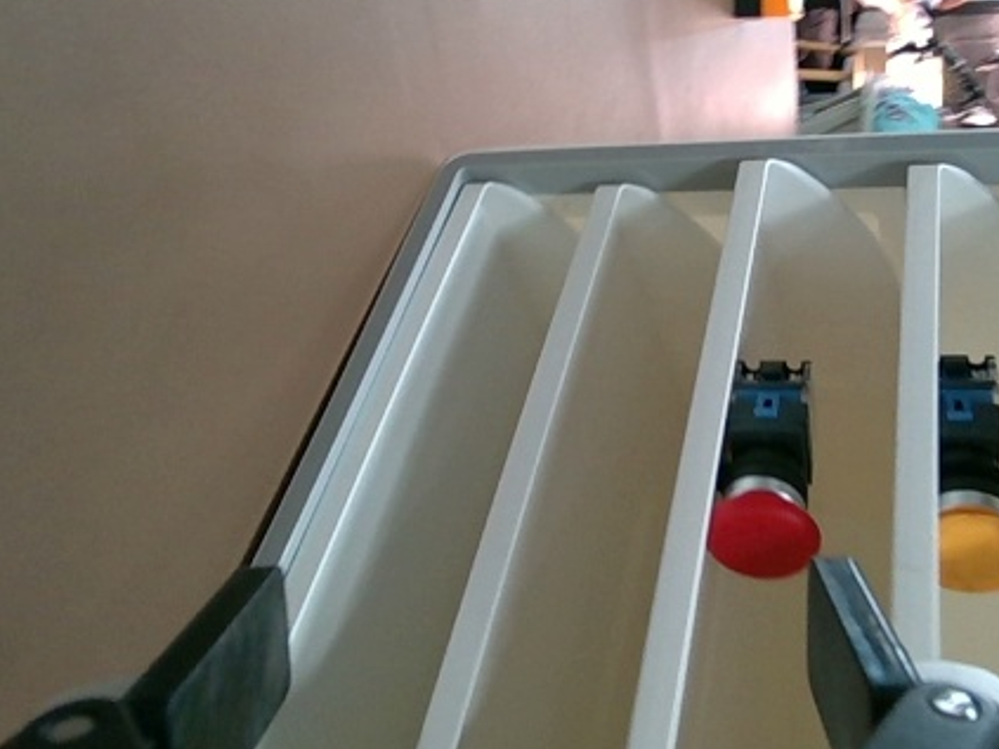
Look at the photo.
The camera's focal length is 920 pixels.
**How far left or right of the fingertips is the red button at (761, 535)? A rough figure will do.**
Right 6 cm.

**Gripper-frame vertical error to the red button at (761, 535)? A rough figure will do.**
Down 4 cm.

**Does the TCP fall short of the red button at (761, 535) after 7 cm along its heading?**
Yes.

